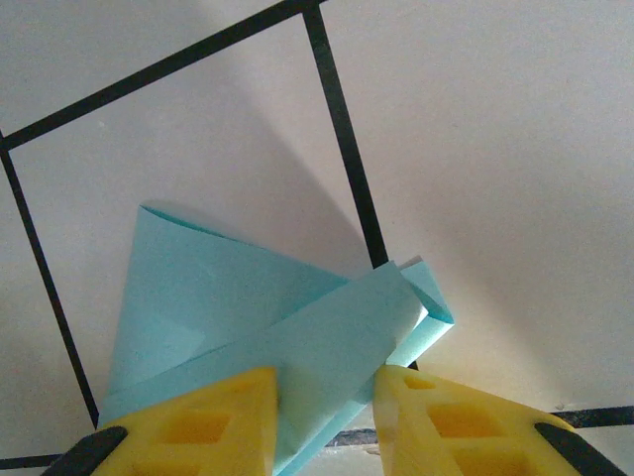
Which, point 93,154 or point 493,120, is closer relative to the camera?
point 493,120

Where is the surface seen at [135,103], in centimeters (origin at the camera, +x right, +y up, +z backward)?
(-4.6, 3.5, -9.9)

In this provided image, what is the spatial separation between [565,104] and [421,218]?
0.034 metres

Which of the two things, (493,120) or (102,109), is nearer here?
(493,120)

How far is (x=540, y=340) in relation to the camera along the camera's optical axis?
0.263ft

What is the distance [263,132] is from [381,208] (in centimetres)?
3.2

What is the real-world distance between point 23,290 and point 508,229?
13.9 centimetres

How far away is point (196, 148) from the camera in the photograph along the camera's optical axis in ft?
0.314

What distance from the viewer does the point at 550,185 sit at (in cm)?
7.5

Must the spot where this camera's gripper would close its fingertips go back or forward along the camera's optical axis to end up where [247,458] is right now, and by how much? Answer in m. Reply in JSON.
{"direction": "back", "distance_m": 0.031}

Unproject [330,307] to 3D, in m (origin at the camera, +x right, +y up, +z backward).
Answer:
(0.003, -0.015, -0.089)

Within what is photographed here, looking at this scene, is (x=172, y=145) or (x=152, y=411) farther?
(x=172, y=145)

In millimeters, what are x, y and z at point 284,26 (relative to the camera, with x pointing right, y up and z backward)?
(-7, 47, -85)

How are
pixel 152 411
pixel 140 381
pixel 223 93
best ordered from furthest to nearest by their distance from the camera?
1. pixel 140 381
2. pixel 223 93
3. pixel 152 411

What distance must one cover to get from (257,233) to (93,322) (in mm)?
61

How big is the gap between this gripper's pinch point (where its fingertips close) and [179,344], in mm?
42

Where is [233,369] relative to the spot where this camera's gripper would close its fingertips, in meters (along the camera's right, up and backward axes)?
(-0.024, 0.002, -0.008)

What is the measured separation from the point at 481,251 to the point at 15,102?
13.0 centimetres

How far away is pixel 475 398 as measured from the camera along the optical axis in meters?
0.071

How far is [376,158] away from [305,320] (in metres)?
0.040

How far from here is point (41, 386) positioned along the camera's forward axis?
4.98 inches

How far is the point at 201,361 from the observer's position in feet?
0.344

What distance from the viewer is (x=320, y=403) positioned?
0.090 meters

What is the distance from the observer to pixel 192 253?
10.1 centimetres

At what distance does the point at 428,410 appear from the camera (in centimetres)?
6.9

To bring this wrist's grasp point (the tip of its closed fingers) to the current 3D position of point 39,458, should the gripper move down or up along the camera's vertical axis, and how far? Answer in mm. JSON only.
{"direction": "down", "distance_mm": 40}

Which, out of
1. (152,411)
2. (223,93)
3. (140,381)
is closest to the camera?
(152,411)
